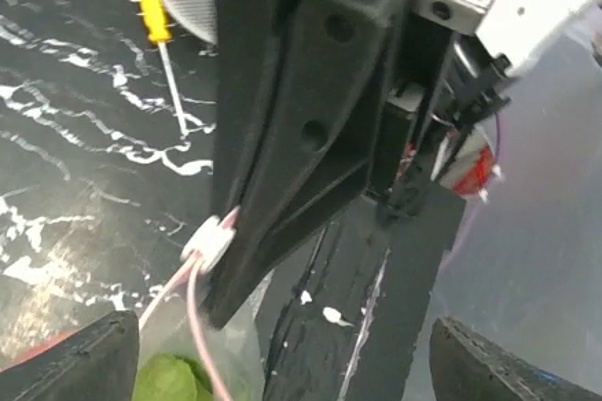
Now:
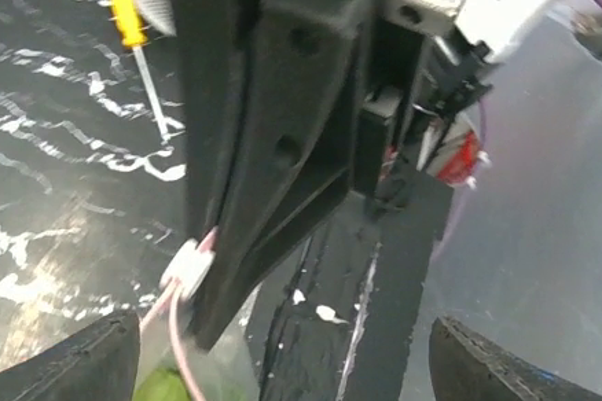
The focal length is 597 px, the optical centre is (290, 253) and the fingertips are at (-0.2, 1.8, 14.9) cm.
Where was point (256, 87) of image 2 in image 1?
[289, 70]
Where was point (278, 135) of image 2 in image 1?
[305, 120]
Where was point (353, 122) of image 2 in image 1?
[378, 115]
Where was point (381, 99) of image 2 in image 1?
[405, 95]
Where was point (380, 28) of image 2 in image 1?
[410, 22]
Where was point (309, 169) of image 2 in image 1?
[332, 157]
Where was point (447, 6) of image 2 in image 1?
[476, 4]
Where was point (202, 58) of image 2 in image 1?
[239, 41]
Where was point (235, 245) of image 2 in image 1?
[256, 224]
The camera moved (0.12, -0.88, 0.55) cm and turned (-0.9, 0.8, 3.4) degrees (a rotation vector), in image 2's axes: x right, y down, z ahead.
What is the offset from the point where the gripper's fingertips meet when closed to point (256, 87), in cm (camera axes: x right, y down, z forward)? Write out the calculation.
Same point in image 1: (289, 70)
Lens distortion: small
With the camera's turn undone = (289, 70) rotated by (0.9, -0.8, -3.4) degrees = (269, 60)
Disparity in y = 60 - 87 = -27 px
Pixels from centre = 60 - 253 = -193 px
Depth = (focal length × move down - pixels from centre × move ahead) / disparity = (597 × (-0.88) - (-193) × 0.55) / (-27) = (-525.36 - (-106.15)) / (-27) = -419.21 / (-27) = 15.5 cm
Right of the camera = (x - centre x) × depth / focal length = (256 - 290) × 15.5 / 597 = -0.9 cm
Down from the camera = (y - centre y) × depth / focal length = (87 - 253) × 15.5 / 597 = -4.3 cm
Offset = (right, down, depth) - fingertips = (-0.9, -4.3, 15.5) - (-0.2, 1.8, 14.9) = (-0.7, -6.1, 0.6) cm
Is that point where the fingertips would close? no
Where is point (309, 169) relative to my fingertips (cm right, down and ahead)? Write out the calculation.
Same point in image 1: (332, 157)
Lens distortion: small
With the camera's turn undone = (332, 157) rotated by (0.9, -0.8, -3.4) degrees = (318, 145)
Disparity in y = 145 - 169 = -24 px
Pixels from centre = 145 - 253 = -108 px
Depth = (focal length × move down - pixels from centre × move ahead) / disparity = (597 × (-0.88) - (-108) × 0.55) / (-24) = (-525.36 - (-59.4)) / (-24) = -465.96 / (-24) = 19.4 cm
Right of the camera = (x - centre x) × depth / focal length = (309 - 290) × 19.4 / 597 = 0.6 cm
Down from the camera = (y - centre y) × depth / focal length = (169 - 253) × 19.4 / 597 = -2.7 cm
Offset = (right, down, depth) - fingertips = (0.6, -2.7, 19.4) - (-0.2, 1.8, 14.9) = (0.8, -4.5, 4.5) cm
Is that point where the fingertips would close? no
